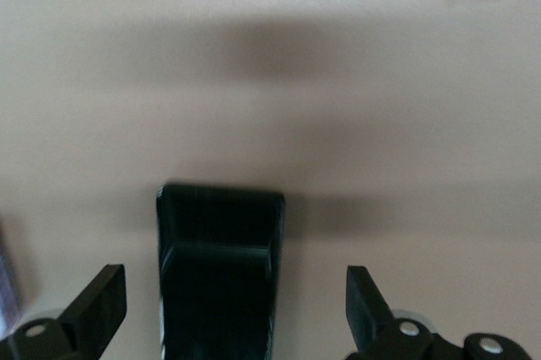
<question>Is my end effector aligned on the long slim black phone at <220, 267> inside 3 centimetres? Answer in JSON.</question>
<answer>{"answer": true}</answer>
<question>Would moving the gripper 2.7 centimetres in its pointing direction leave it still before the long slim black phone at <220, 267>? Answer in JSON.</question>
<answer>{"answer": true}</answer>
